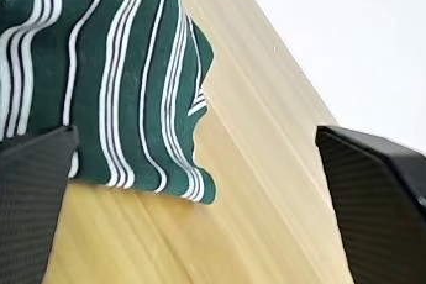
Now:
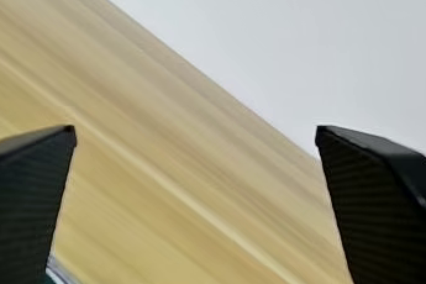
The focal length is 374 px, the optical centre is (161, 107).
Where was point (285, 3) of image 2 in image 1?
out of view
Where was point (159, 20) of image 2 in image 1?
[305, 33]
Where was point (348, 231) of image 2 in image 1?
on the gripper
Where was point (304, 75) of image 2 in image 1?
out of view
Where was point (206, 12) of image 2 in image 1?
[354, 41]
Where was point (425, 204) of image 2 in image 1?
on the gripper
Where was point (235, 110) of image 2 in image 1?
hidden
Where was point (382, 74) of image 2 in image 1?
out of view
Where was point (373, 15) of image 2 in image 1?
out of view
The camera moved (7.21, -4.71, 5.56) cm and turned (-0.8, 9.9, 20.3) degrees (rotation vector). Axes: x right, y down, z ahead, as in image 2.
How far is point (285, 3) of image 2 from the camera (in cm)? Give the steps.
Match in image 1: out of view, so can't triangulate
Depth ~ 52.8 cm
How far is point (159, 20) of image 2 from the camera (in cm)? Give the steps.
Match in image 1: (305, 33)
Lens distortion: small
Without the rotation = (305, 33) rotated by (0.8, -9.9, -20.3) degrees = (203, -2)
Parallax in x = 203 - 159 = 44 px
Pixels from centre = 203 - 161 = 42 px
Depth = (focal length * move right - pixels from centre * move ahead) / parallax = (374 * 7.21 - 42 * 5.56) / 44 = (2696.54 - 233.52) / 44 = 2463.02 / 44 = 56.0 cm
